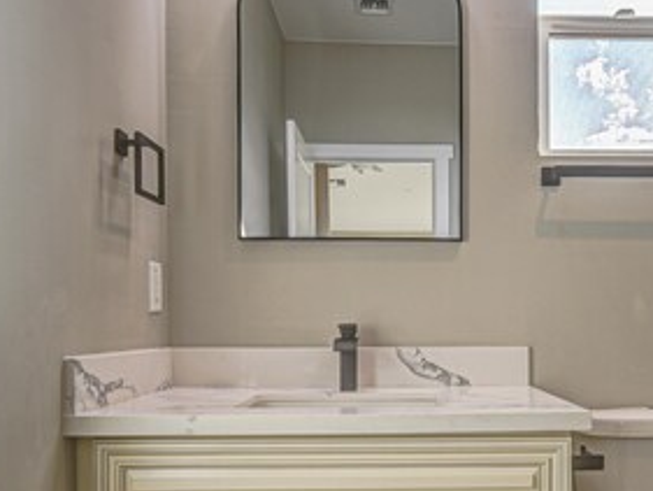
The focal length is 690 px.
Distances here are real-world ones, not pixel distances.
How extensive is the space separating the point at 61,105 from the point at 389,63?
0.86m

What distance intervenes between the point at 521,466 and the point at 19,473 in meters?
0.81

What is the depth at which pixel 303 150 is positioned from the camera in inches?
73.5

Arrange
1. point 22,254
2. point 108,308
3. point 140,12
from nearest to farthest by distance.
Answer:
point 22,254, point 108,308, point 140,12

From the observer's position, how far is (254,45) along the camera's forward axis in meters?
1.90

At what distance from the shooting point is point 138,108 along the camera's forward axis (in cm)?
167

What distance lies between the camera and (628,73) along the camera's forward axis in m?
1.85

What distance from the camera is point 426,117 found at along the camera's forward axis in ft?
5.96

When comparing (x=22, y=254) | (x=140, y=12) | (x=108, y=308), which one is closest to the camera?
(x=22, y=254)

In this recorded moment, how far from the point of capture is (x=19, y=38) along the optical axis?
1.15m

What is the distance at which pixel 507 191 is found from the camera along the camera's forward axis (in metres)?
1.78

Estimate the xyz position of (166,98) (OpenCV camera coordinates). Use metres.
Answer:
(-0.38, -0.36, 1.89)

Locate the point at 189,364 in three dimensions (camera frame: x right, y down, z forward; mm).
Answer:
(-332, 305, 1827)

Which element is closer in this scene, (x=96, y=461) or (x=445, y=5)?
(x=96, y=461)

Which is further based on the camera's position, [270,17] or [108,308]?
[270,17]

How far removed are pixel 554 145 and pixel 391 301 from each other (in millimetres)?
619

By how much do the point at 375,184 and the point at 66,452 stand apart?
949mm

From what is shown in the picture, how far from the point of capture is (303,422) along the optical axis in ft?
4.08

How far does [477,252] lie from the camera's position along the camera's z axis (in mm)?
1780

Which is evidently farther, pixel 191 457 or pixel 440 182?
pixel 440 182

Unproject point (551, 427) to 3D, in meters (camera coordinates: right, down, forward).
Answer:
(0.41, 0.33, 1.20)

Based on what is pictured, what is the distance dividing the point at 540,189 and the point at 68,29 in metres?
1.11

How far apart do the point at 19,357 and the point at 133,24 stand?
33.4 inches
